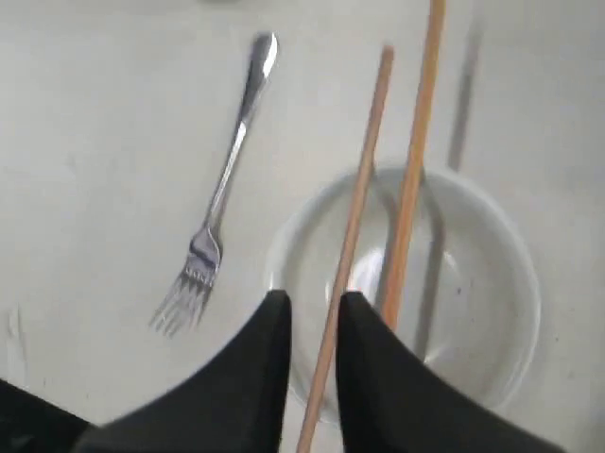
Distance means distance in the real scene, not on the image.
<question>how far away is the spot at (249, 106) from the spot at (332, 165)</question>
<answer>2.8 in</answer>
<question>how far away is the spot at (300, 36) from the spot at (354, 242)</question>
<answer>5.4 in</answer>
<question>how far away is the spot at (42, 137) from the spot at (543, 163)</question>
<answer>14.1 in</answer>
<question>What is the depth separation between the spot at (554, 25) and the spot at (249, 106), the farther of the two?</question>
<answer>2.5 in</answer>
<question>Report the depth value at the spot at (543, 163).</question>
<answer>9.7 in</answer>
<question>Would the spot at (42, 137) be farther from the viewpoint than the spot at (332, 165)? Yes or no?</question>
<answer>yes</answer>
